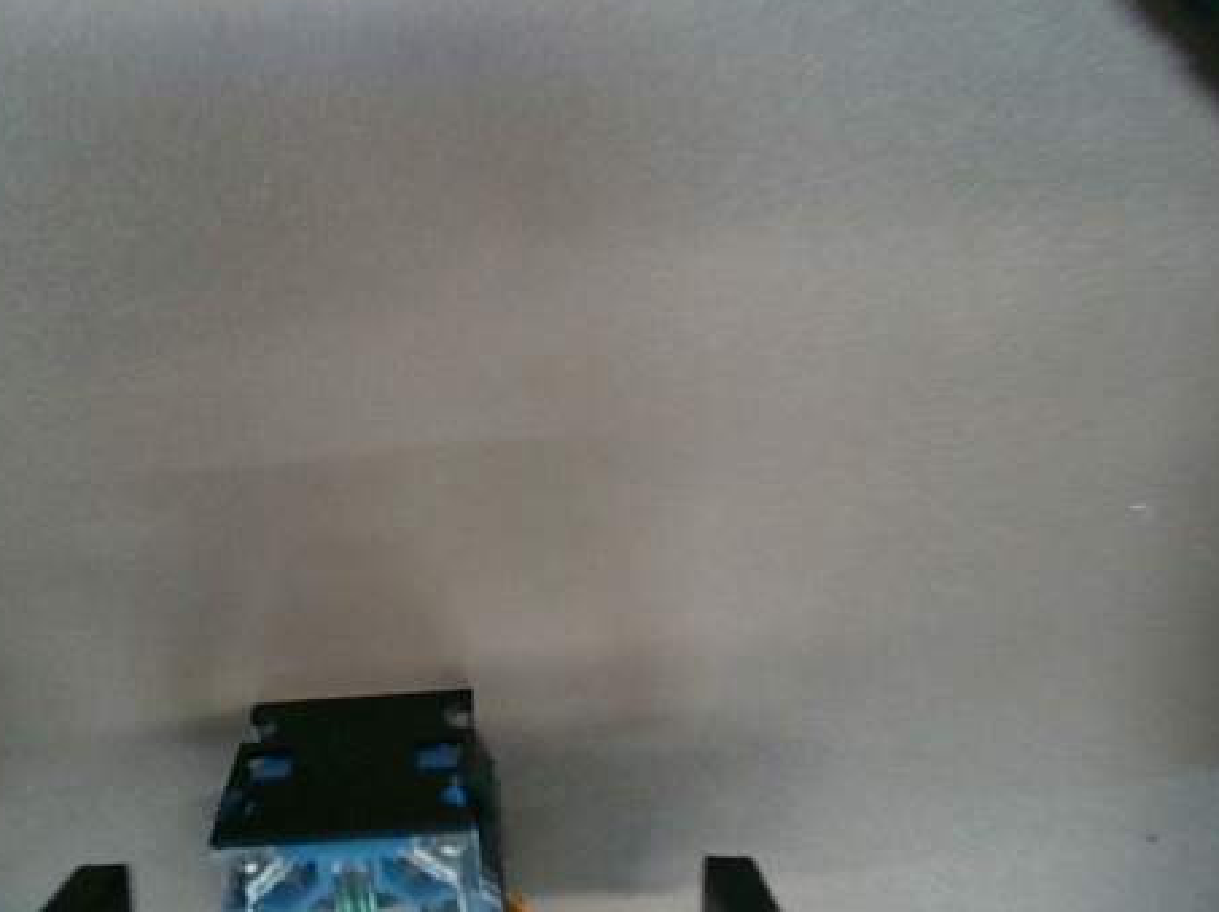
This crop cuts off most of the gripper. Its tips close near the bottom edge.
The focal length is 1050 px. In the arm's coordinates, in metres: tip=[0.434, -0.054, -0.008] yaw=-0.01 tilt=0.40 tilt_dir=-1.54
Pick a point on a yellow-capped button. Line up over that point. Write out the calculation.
Yellow-capped button: at (364, 902)
Going straight down, the gripper lands at: (421, 890)
Error right in the image ≈ -0.005 m
Error up in the image ≈ 0.026 m
Image right, in the arm's axes = (cos(yaw), sin(yaw)) = (cos(-0.01), sin(-0.01)) = (1.000, -0.010)
Image up, in the arm's axes = (-sin(yaw), cos(yaw)) = (0.010, 1.000)
Move = error right × image right + error up × image up = -0.005 × (1.000, -0.010) + 0.026 × (0.010, 1.000) = (-0.005, 0.026) m
New position = tip + move = (0.434, -0.054) + (-0.005, 0.026) = (0.429, -0.028) m
Distance to move = √((-0.005)² + 0.026²) = 0.026 m
Lined up already (within 0.02 m)? 0.026 ≥ 0.02, so no
